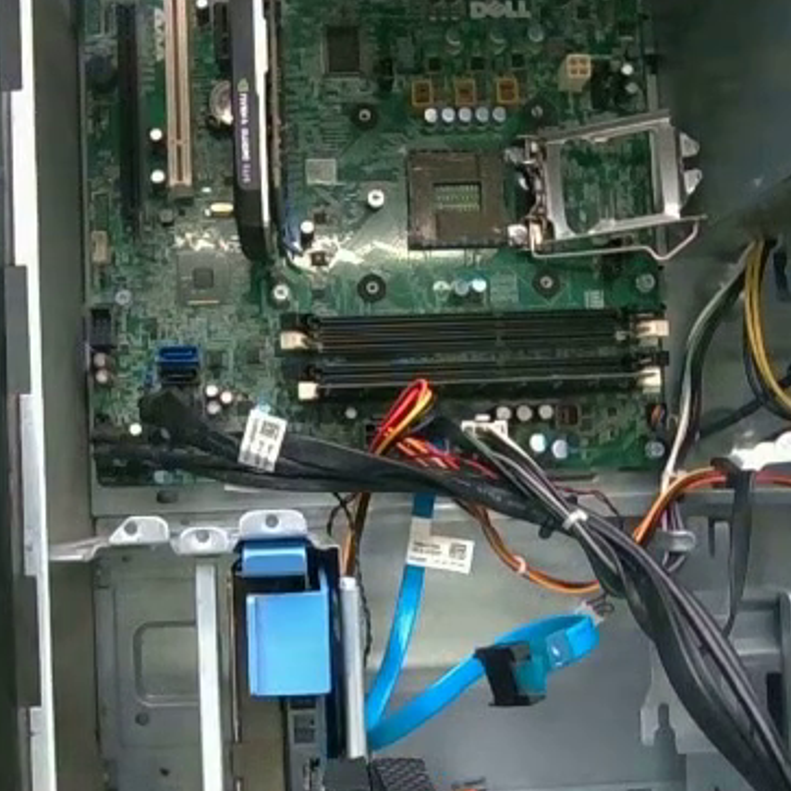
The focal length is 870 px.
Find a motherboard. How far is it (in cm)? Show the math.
Position in the image: (380, 162)
Edge pixels: (88, 204), (680, 204)
Span in pixels = 680 - 88 = 592 px
Actual span ≈ 24.5 cm
Depth = focal length * actual span / span in pixels = 870 * 24.5 / 592 = 36.0 cm
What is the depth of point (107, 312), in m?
0.359
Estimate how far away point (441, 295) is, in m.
0.370
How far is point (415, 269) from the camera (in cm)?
37.0
